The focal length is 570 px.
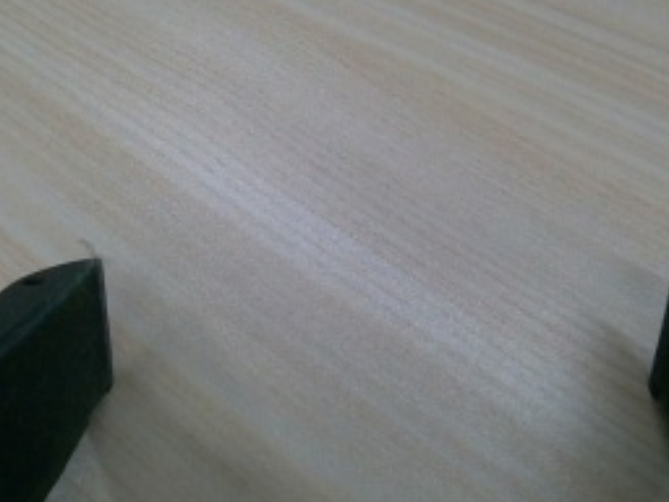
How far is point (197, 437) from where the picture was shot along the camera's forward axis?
0.09 m

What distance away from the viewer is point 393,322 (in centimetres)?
10.3

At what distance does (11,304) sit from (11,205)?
0.190 ft

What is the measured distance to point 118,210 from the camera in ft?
0.37

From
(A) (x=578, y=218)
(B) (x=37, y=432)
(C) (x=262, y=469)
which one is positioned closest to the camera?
(B) (x=37, y=432)

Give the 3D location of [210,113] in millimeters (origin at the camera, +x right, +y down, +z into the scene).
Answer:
(-27, -30, 123)

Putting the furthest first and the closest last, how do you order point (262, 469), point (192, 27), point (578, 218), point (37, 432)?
1. point (192, 27)
2. point (578, 218)
3. point (262, 469)
4. point (37, 432)

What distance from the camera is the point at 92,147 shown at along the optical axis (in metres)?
0.12

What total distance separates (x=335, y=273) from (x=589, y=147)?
0.06 m

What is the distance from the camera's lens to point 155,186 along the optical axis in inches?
4.51

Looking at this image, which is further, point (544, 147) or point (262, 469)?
point (544, 147)

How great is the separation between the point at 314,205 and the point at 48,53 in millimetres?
75

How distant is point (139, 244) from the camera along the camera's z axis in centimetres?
10.9

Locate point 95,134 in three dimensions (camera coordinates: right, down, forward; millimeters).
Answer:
(-51, -25, 120)

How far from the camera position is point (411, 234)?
111mm

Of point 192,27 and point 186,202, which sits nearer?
point 186,202

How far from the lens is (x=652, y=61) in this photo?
0.432 feet

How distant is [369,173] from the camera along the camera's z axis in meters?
0.12

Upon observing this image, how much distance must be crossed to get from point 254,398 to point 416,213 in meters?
0.05

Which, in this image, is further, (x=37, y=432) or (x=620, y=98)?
(x=620, y=98)

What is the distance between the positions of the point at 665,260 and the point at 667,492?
0.138 feet

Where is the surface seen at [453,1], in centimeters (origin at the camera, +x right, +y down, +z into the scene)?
(2.9, -6.2, 13.9)

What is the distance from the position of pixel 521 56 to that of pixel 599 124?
0.95 inches
